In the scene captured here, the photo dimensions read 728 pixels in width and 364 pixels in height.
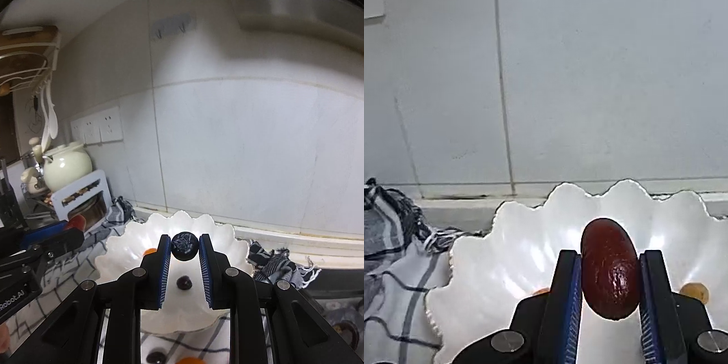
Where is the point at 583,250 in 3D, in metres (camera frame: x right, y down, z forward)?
(0.011, 0.021, 0.125)

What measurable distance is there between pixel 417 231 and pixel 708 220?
0.965 feet

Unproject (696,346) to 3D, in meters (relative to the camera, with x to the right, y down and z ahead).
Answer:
(0.029, 0.034, 0.076)

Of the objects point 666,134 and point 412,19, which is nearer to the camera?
point 412,19

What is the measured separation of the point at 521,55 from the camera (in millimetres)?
361

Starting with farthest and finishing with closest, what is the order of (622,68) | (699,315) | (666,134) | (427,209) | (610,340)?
(427,209), (666,134), (622,68), (610,340), (699,315)

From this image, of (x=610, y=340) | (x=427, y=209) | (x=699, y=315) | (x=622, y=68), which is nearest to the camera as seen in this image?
(x=699, y=315)

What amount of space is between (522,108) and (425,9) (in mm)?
129

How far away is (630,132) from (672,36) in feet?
0.332

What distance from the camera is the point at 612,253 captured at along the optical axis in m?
0.119

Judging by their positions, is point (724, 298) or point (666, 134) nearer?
point (724, 298)

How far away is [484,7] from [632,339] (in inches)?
12.01

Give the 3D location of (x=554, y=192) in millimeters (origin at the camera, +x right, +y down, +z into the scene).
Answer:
(8, 10, 401)

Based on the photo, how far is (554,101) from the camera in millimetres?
384

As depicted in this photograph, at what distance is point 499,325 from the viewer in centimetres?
32.5

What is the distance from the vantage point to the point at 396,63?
0.370m

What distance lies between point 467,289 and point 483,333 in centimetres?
3.8

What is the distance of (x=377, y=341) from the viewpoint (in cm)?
32.4

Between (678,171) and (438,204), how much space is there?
0.255 m

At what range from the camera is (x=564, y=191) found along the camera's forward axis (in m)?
0.402

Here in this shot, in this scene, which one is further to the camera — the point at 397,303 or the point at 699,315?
the point at 397,303

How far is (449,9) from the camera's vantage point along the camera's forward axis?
34.1cm

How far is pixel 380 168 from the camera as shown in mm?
435
